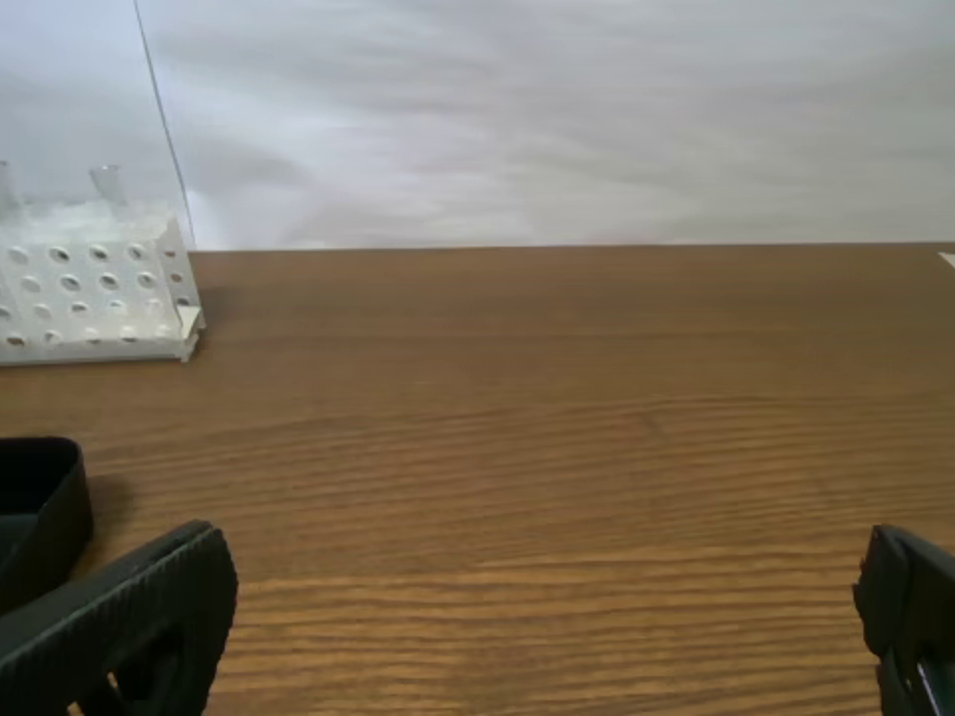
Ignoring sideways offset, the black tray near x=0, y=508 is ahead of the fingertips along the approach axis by 16.6 cm.
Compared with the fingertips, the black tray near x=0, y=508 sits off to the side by 26.9 cm left.
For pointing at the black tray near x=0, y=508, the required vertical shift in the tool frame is down.
